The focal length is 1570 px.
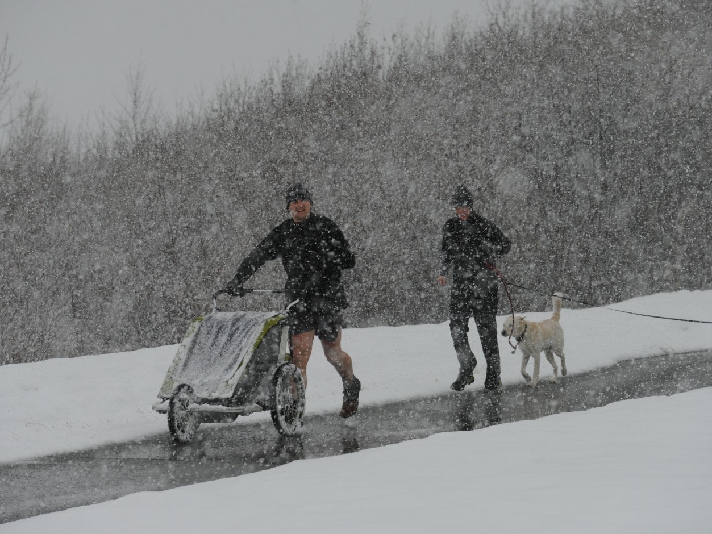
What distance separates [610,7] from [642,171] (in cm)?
772

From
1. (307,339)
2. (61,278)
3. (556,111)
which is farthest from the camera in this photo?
(556,111)

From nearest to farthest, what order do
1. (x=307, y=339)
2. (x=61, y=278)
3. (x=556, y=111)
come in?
(x=307, y=339)
(x=61, y=278)
(x=556, y=111)

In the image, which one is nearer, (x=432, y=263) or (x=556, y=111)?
(x=432, y=263)

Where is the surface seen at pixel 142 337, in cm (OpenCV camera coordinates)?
(-498, 165, 3662)

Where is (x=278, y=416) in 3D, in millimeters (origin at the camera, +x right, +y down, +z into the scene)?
(-659, 1276, 13354)

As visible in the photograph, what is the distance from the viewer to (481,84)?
1842 inches

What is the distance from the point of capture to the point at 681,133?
48.9 meters

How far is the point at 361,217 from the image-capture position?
1489 inches

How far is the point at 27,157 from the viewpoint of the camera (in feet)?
148

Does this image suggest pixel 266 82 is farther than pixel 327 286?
Yes

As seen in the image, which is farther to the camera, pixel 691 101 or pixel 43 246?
pixel 691 101

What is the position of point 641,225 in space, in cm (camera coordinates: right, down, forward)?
(862, -124, 4732)

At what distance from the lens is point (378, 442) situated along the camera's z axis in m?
12.9

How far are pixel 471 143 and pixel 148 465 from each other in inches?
1247

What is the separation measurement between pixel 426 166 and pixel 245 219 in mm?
5129

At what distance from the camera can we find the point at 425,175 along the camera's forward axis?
131 ft

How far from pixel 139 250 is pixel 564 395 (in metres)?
21.1

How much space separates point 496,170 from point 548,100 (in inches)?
219

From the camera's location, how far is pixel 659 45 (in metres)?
50.9

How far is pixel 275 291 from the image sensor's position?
14.8m

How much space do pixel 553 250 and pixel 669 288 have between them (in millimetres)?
5711

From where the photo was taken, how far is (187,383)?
12927 mm
